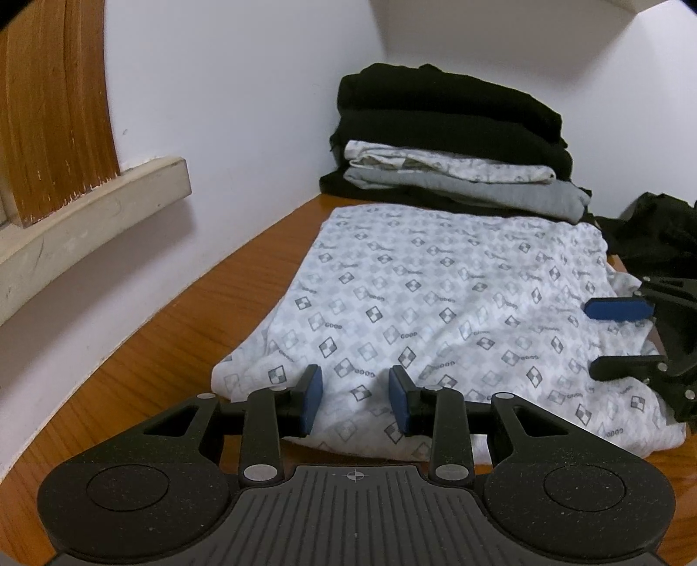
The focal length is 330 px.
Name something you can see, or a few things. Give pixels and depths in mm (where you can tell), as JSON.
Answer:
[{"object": "window sill", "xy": [88, 205]}, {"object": "loose black garment", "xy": [654, 230]}, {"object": "wooden table", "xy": [175, 326], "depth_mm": 222}]

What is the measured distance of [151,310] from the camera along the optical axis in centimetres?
23.0

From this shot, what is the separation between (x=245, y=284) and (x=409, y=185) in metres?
0.244

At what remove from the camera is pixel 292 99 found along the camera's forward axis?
324 millimetres

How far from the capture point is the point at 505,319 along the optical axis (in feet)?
0.597

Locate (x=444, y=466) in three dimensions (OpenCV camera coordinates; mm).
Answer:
(19, 36, 62)

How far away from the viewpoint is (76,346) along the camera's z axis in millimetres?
166

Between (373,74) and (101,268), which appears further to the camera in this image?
(373,74)

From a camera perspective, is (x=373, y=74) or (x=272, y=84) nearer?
(x=272, y=84)

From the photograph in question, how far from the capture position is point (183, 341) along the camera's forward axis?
210mm

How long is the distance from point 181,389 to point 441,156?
374 mm

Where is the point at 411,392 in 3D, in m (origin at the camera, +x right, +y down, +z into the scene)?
(0.019, 0.032, 0.109)

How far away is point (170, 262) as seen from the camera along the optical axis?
0.239 metres

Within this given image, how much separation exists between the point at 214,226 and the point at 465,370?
24.5 centimetres

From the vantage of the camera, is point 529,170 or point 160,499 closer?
point 160,499

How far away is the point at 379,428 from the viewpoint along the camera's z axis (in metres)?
0.132

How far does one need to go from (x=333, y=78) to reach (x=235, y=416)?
1.495ft

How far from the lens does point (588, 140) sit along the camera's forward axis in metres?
0.482
